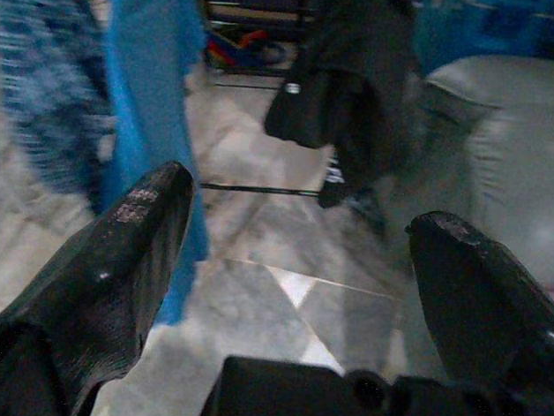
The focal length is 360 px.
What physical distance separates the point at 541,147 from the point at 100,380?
1.572 feet

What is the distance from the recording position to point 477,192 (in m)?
0.433

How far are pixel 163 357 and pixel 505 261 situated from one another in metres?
0.780

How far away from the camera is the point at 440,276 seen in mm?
86

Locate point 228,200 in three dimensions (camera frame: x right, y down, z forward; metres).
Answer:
(-0.144, -0.024, 1.039)

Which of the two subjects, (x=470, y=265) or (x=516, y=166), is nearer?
(x=470, y=265)

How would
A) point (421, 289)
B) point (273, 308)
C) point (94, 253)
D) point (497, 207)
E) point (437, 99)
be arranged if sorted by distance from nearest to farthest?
point (94, 253) → point (421, 289) → point (497, 207) → point (437, 99) → point (273, 308)

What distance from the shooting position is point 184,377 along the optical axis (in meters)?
0.711

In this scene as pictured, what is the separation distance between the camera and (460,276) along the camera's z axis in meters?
0.077

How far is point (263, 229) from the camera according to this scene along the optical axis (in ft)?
3.179

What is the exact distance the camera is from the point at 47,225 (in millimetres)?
950

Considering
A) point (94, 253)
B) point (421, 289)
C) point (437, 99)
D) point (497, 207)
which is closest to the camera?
point (94, 253)

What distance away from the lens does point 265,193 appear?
1.063 meters

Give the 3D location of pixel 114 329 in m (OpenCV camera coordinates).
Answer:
(-0.029, 0.021, 0.062)

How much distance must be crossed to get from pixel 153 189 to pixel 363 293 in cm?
82.9

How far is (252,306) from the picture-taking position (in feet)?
2.679

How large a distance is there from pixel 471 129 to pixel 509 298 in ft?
1.620

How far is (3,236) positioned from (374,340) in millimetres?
960

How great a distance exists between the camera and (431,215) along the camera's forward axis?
0.317 ft

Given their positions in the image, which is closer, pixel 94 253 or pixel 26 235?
pixel 94 253

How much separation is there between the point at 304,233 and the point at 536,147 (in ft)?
2.035

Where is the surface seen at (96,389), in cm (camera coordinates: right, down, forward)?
(-3.4, 3.4, 6.7)

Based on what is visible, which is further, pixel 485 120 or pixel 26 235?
pixel 26 235
